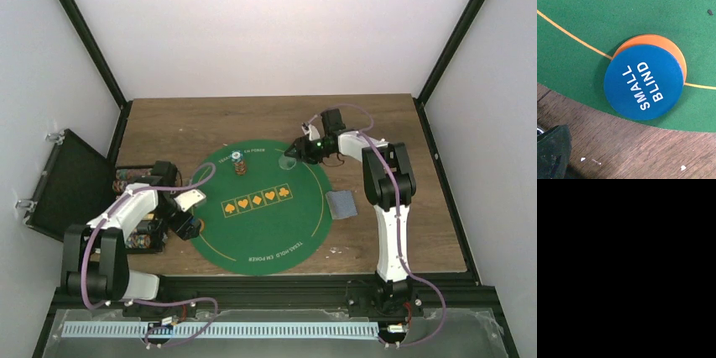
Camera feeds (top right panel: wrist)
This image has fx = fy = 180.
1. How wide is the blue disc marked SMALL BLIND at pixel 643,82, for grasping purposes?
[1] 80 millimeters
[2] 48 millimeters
2
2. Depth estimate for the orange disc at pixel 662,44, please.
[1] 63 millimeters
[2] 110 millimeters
2
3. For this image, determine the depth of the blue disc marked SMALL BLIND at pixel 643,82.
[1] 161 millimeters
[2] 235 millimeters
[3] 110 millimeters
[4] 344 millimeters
3
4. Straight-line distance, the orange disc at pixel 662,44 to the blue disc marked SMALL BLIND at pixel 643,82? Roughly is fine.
25 millimeters
